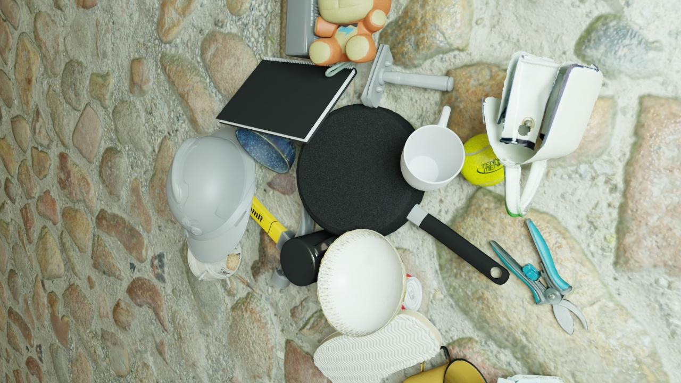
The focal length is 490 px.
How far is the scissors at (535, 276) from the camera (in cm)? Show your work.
Edge pixels: (528, 230), (586, 322)
Actual size parallel to the image plane ≈ 13.5 cm
Size in the image = √((586 − 528)² + (322 − 230)²) = 109 px
Distance from the camera = focal length × actual size ÷ size in the image = 490 × 13.5 ÷ 109 = 60.7 cm
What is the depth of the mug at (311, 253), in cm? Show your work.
Edge pixels: (322, 229), (296, 285)
Actual size parallel to the image plane ≈ 9.9 cm
Size in the image = √((322 − 296)² + (285 − 229)²) = 62 px
Distance from the camera = focal length × actual size ÷ size in the image = 490 × 9.9 ÷ 62 = 78.2 cm
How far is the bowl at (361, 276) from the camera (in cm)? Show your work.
Edge pixels: (361, 229), (361, 336)
Actual size parallel to the image plane ≈ 14.8 cm
Size in the image = 336 − 229 = 107 px
Distance from the camera = focal length × actual size ÷ size in the image = 490 × 14.8 ÷ 107 = 67.8 cm
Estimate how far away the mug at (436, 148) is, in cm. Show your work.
Edge pixels: (448, 106), (416, 188)
Actual size parallel to the image plane ≈ 11.2 cm
Size in the image = √((448 − 416)² + (188 − 106)²) = 88 px
Distance from the camera = focal length × actual size ÷ size in the image = 490 × 11.2 ÷ 88 = 62.4 cm
